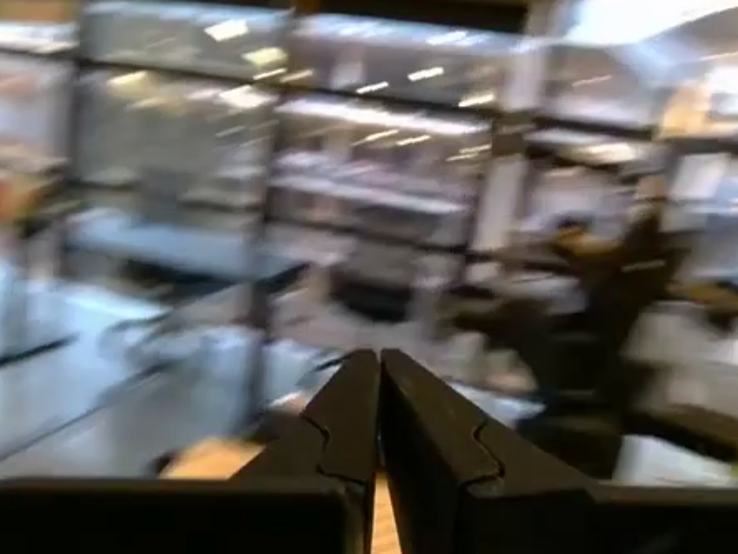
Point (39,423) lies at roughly 215cm from the camera.
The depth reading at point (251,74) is 340cm.
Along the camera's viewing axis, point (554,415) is 66cm out.
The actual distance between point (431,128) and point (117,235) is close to 191cm.
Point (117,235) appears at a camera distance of 232cm.
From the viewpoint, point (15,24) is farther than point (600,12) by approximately 56cm.
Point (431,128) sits 328cm from the camera.
